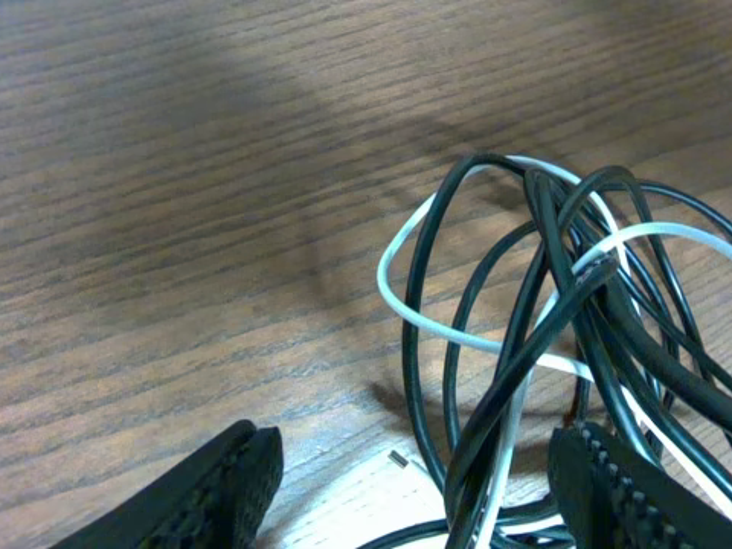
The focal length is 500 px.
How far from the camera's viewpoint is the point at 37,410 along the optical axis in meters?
0.18

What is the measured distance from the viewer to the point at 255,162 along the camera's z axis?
0.661 feet

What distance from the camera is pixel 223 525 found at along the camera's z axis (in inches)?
3.27

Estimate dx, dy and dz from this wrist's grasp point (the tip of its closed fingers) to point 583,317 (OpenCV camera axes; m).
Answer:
(0.033, -0.025, -0.002)

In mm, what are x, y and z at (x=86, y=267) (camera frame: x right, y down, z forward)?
(-100, -2, 189)

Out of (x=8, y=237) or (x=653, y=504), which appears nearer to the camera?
(x=653, y=504)

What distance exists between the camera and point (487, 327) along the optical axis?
206mm

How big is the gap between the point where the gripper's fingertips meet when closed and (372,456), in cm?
10.6

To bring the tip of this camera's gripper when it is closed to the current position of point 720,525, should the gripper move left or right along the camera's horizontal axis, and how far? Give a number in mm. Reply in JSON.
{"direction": "right", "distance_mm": 33}

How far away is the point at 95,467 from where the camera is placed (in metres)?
0.18

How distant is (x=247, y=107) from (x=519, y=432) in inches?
6.82

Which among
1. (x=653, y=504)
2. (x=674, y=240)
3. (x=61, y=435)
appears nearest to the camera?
(x=653, y=504)

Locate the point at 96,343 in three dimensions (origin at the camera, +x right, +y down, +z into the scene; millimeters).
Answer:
(-95, 25, 187)

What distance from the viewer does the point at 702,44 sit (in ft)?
0.78

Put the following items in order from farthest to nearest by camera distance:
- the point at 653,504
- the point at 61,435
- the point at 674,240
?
the point at 674,240 > the point at 61,435 > the point at 653,504

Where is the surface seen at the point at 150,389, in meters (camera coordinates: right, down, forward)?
(-0.077, 0.042, 0.187)

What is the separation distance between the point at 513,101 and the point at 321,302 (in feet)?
0.41

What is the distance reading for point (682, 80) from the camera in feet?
0.77

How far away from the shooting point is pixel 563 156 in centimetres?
22.0

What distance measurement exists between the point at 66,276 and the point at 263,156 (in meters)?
0.08

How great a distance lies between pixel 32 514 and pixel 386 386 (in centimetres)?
12.7

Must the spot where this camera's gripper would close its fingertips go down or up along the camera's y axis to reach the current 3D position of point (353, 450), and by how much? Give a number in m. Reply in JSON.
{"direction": "down", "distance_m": 0.034}

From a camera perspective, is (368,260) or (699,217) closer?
(368,260)

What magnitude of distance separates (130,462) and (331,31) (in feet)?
0.61

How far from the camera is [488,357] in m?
0.20

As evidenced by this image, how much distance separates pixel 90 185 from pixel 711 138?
0.28m

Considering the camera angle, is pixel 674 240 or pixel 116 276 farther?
pixel 674 240
